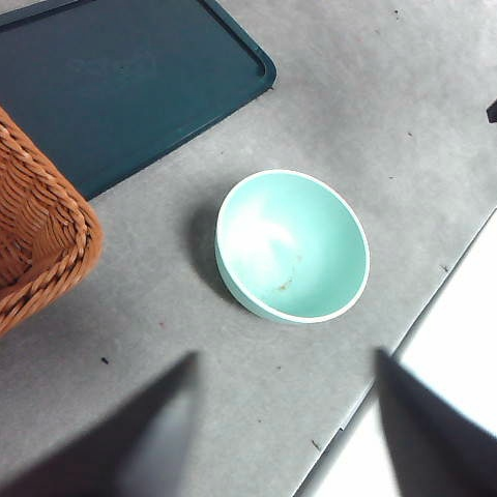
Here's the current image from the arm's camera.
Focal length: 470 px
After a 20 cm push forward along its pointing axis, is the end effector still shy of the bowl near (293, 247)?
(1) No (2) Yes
2
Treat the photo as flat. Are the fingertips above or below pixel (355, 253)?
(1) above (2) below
2
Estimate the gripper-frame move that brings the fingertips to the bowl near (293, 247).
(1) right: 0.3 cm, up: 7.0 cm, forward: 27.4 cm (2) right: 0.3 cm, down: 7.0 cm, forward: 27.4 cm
2
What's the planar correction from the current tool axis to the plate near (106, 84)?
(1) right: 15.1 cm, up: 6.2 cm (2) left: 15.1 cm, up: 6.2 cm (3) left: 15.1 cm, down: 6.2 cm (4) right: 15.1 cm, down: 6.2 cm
2
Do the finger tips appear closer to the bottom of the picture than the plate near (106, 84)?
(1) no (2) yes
2
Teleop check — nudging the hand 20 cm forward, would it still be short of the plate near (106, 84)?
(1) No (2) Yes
2
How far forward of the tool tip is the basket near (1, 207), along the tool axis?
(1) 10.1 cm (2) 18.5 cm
2
